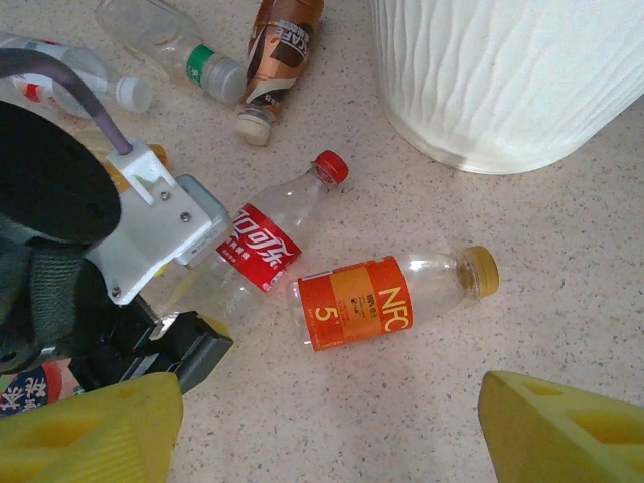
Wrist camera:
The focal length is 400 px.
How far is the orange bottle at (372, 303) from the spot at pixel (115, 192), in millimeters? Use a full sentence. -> The 3D distance between the orange bottle at (372, 303) and the spot at pixel (115, 192) comes to 179 millimeters.
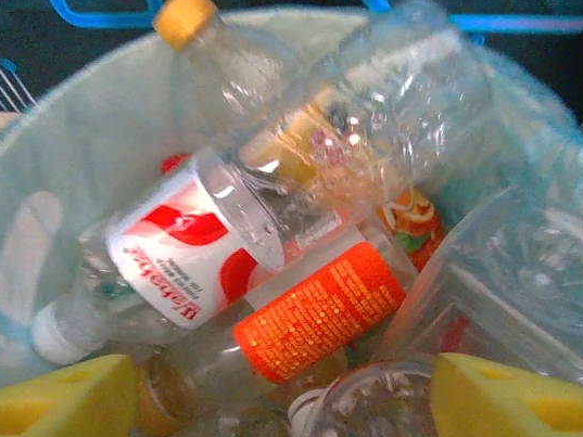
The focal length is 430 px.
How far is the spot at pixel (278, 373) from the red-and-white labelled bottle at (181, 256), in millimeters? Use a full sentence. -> The 3D distance between the spot at pixel (278, 373) and the red-and-white labelled bottle at (181, 256) comes to 74 millimeters.
